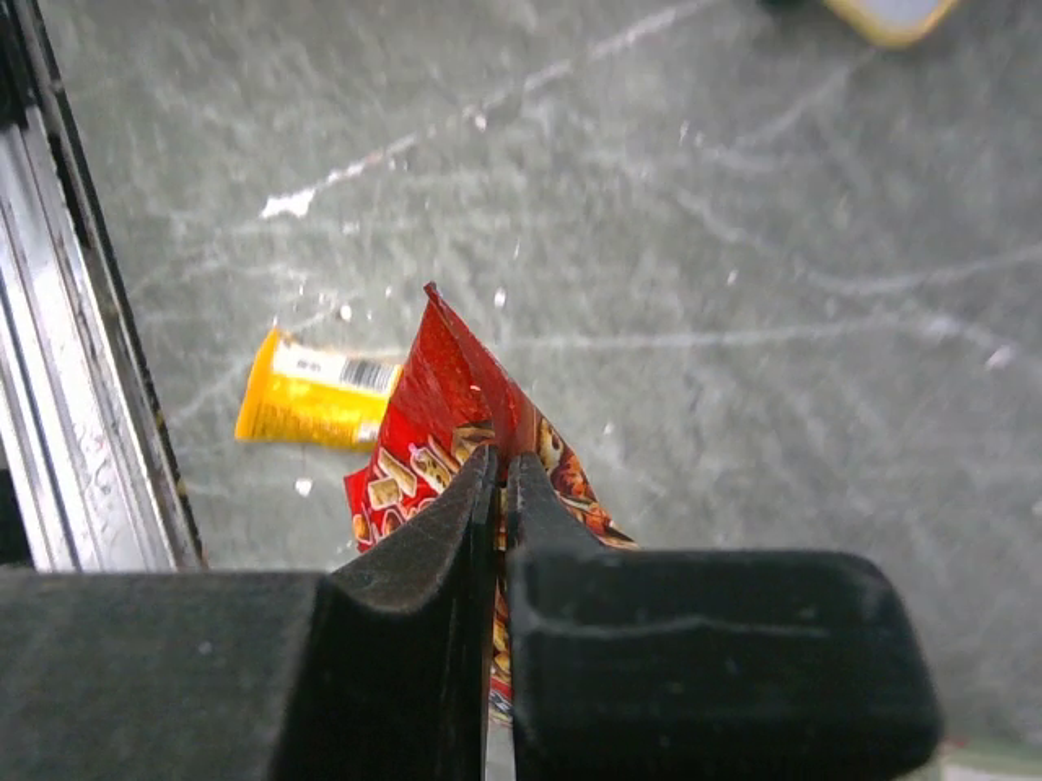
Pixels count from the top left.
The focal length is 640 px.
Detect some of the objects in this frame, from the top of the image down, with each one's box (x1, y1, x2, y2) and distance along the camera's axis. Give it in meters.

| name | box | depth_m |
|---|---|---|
| metal rail | [0, 0, 202, 571] | 0.400 |
| yellow and grey object | [234, 329, 401, 449] | 0.362 |

